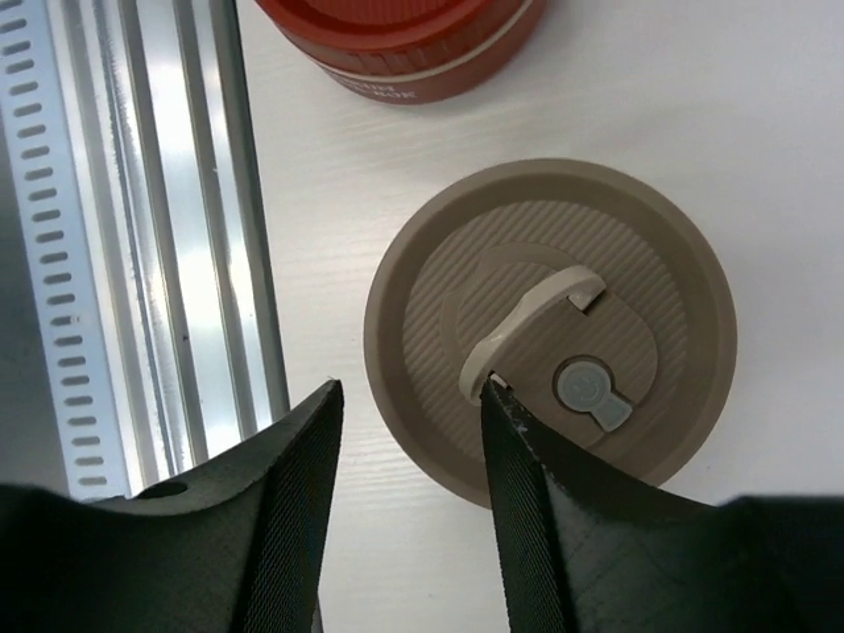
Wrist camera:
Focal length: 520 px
**In the approach direction, what's the distance between the fingertips and the aluminium rail at (158, 238)?**
11.7 centimetres from the fingertips.

**what's the side-to-side gap from the fingers to the aluminium rail at (158, 238)**
About 12.8 centimetres to the left.

